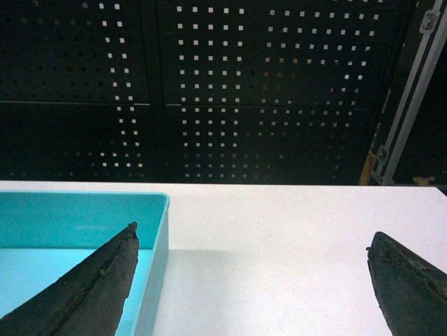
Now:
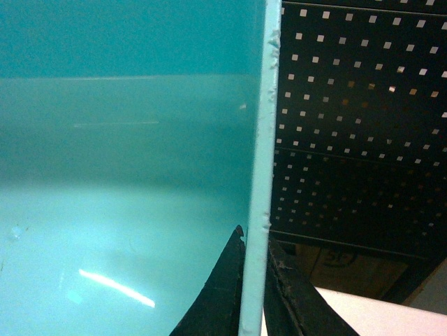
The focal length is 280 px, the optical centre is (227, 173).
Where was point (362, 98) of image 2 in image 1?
[290, 54]
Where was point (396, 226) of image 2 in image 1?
[338, 165]
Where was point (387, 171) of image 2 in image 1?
[321, 115]
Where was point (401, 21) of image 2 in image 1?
out of view
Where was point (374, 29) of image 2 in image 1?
out of view
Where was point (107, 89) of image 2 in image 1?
out of view
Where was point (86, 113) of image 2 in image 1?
out of view
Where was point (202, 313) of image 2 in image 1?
on the gripper
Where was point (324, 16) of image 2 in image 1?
out of view
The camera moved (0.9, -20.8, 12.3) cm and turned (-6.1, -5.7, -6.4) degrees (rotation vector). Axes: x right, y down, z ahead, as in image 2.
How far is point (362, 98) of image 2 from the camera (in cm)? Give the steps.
In image 1: (290, 54)
Lens distortion: small
Corrected for the turn = (290, 54) rotated by (6.1, 5.7, 6.4) degrees = (340, 23)
Disparity in y = 23 - 98 = -75 px
Pixels from centre = 23 - 173 = -150 px
Depth = (focal length * move down - pixels from centre * move ahead) / disparity = (280 * (-20.8) - (-150) * 12.3) / (-75) = (-5824 - (-1845)) / (-75) = -3979 / (-75) = 53.1 cm
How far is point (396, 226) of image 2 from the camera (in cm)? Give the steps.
In image 1: (338, 165)
Lens distortion: small
Corrected for the turn = (338, 165) rotated by (6.1, 5.7, 6.4) degrees = (374, 149)
Disparity in y = 149 - 226 = -77 px
Pixels from centre = 149 - 173 = -24 px
Depth = (focal length * move down - pixels from centre * move ahead) / disparity = (280 * (-20.8) - (-24) * 12.3) / (-77) = (-5824 - (-295.2)) / (-77) = -5528.8 / (-77) = 71.8 cm
